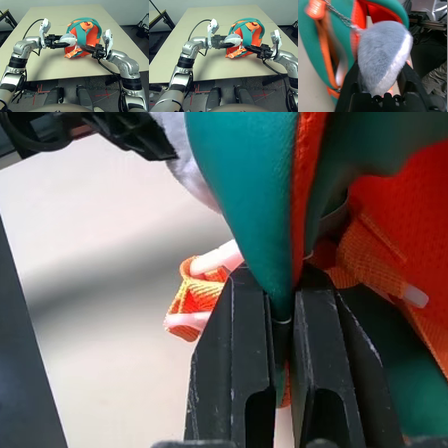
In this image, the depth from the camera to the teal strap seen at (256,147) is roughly 89 mm.
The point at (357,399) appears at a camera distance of 80 mm.
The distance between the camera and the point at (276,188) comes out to 91 mm.
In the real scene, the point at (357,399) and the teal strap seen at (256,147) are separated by 52 mm, point to point.
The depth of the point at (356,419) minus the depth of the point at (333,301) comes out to -25 mm.
